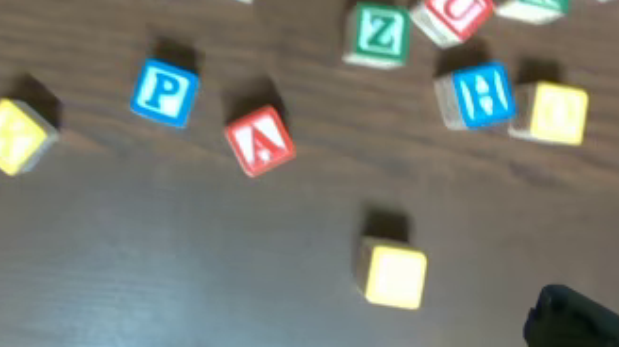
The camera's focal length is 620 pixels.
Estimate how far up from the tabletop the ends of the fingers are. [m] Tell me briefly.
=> The fingertips are 0.269m off the tabletop.
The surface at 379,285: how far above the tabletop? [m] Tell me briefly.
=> Relative to the tabletop, the height of the surface at 379,285 is 0.031m.
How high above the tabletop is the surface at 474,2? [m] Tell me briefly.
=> Relative to the tabletop, the height of the surface at 474,2 is 0.030m.
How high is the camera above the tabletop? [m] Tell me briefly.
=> The lens's height over the tabletop is 0.365m.
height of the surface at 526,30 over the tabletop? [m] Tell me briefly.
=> Measured up from the tabletop, the surface at 526,30 is at 0.000m.
